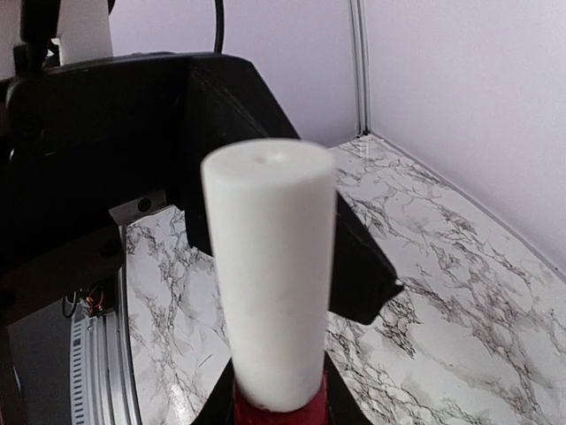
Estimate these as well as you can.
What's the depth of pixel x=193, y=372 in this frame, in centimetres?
Roughly 39.0 centimetres
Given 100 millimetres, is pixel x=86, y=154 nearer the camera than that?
Yes
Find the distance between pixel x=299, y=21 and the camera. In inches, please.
Roughly 25.6 inches
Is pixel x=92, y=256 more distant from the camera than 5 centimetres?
Yes
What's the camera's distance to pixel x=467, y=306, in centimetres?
Roughly 38.6 centimetres
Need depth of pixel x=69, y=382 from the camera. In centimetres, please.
Roughly 38.3 centimetres
